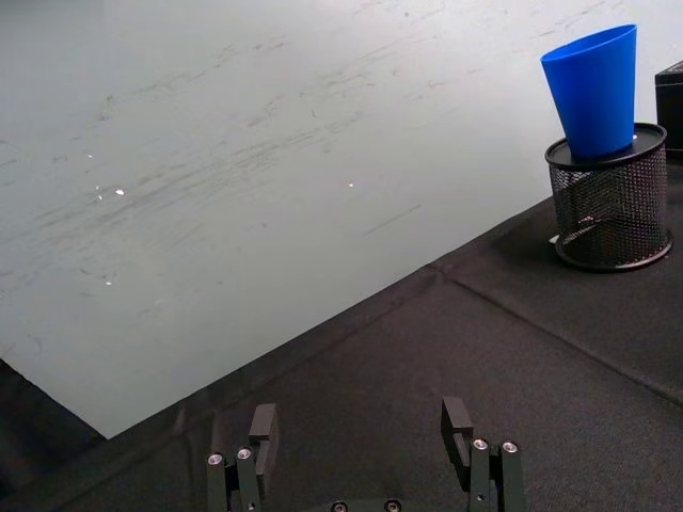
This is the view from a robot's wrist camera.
Which sits in front relative to the camera, pixel x=13, y=310 or pixel x=462, y=381?
(A) pixel x=462, y=381 (B) pixel x=13, y=310
(A)
Depth reading at pixel x=21, y=205?
(A) 22in (B) 15in (C) 50in (D) 34in
(A)
How far into the scene is pixel x=510, y=165, counting from the camera?
(A) 64in (B) 31in (C) 15in (D) 132in
(B)
Find the real distance, not the image one, between pixel x=235, y=366 and pixel x=462, y=381.
(A) 21in (B) 48in (C) 32in
(A)
pixel x=235, y=366 vs pixel x=565, y=190, which is further away
(A) pixel x=565, y=190 (B) pixel x=235, y=366
(B)
Can you tell how far pixel x=413, y=48 is from the camera?
(A) 48in (B) 26in (C) 88in
(B)
